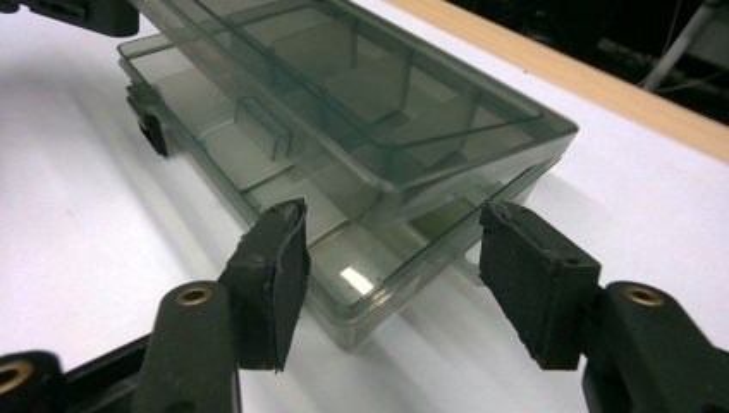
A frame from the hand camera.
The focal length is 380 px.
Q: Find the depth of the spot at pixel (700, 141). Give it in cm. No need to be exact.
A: 28 cm
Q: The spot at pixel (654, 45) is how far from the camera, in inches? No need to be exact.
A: 59 in
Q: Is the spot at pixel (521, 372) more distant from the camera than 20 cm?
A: nope
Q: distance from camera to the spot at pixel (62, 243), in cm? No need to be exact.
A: 16 cm
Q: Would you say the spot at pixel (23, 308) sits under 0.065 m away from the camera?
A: nope
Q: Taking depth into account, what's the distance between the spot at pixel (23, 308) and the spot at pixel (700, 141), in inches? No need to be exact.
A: 16 in
